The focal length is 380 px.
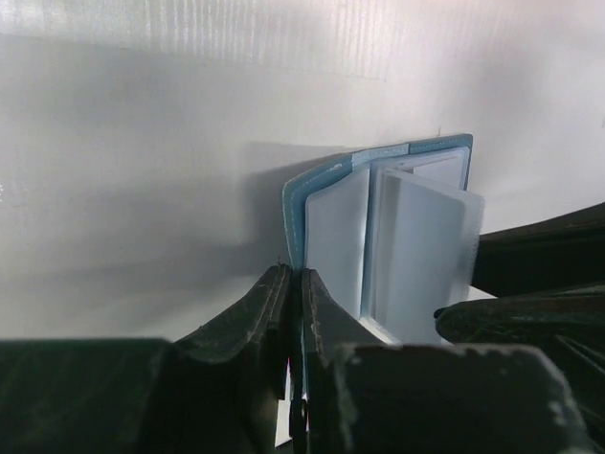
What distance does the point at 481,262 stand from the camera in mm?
157

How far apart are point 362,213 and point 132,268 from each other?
0.10m

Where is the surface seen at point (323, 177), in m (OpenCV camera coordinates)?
(0.008, -0.020, 0.153)

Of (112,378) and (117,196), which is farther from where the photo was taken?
(117,196)

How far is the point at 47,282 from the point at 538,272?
18.5 centimetres

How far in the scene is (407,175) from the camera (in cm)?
16.8

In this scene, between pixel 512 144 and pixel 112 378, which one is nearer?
pixel 112 378

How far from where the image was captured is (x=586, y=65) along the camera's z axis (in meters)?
0.27

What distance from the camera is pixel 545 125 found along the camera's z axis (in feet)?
0.88

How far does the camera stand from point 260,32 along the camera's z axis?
0.439 ft

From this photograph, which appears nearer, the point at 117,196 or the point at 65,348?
the point at 65,348

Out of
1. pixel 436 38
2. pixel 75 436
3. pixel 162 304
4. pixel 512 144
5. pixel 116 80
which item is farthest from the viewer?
pixel 512 144

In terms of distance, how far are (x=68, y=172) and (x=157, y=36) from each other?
0.166 ft

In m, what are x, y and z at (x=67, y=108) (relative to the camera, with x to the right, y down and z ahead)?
(-0.070, -0.035, 0.111)

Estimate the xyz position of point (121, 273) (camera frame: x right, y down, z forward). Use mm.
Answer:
(-66, 17, 137)

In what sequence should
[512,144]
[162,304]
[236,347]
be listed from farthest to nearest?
[512,144], [162,304], [236,347]

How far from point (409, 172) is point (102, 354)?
0.559 ft

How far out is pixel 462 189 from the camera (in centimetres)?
22.5

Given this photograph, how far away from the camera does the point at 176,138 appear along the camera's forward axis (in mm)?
131

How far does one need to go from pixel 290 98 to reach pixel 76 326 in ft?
0.38

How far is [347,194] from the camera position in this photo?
0.17 meters

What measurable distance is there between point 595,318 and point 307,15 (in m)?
0.14

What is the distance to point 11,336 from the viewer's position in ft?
0.41
